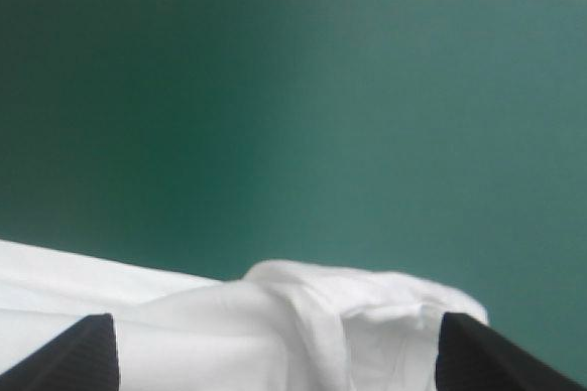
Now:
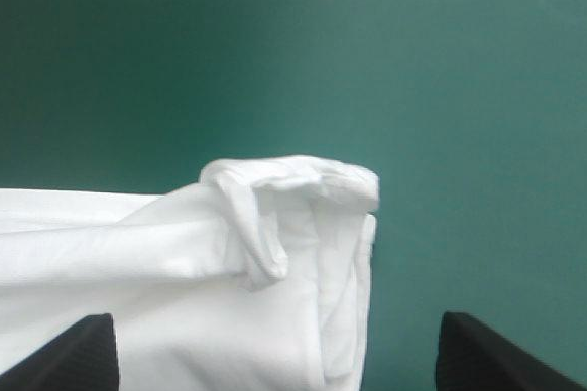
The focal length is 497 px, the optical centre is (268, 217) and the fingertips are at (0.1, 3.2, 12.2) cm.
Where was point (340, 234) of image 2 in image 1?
[408, 365]
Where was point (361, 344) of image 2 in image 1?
out of view
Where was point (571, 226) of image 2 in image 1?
out of view
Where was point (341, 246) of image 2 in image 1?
[408, 381]
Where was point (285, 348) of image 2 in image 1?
out of view
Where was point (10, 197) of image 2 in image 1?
out of view
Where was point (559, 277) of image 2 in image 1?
out of view
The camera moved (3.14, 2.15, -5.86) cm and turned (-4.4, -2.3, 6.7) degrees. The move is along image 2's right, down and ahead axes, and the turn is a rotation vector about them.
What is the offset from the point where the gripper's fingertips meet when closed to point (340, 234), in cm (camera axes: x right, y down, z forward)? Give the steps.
Same point in image 1: (408, 365)
Lens distortion: small
Corrected for the turn = (408, 365) rotated by (4.4, 2.3, -6.7) degrees = (441, 308)
Parallax in x = 441 - 340 = 101 px
Pixels from centre = 441 - 268 = 173 px
Depth = (focal length * move right - pixels from centre * move ahead) / parallax = (497 * 3.14 - 173 * (-5.86)) / 101 = (1560.58 - (-1013.78)) / 101 = 2574.36 / 101 = 25.5 cm
Right of the camera = (x - centre x) * depth / focal length = (340 - 268) * 25.5 / 497 = 3.7 cm
Down from the camera = (y - centre y) * depth / focal length = (234 - 217) * 25.5 / 497 = 0.9 cm
From the fingertips = (right, down, depth) - fingertips = (3.7, 0.9, 25.5) - (0.1, 3.2, 12.2) = (3.6, -2.3, 13.3) cm
Between the fingers? no
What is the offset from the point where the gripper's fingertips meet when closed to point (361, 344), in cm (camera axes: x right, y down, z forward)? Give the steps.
Same point in image 1: out of view, so can't triangulate
Estimated depth ~ 25.2 cm
Right of the camera = (x - centre x) * depth / focal length = (361 - 268) * 25.2 / 497 = 4.7 cm
Down from the camera = (y - centre y) * depth / focal length = (344 - 217) * 25.2 / 497 = 6.4 cm
From the fingertips = (right, down, depth) - fingertips = (4.7, 6.4, 25.2) - (0.1, 3.2, 12.2) = (4.6, 3.2, 13.0) cm
Between the fingers? no
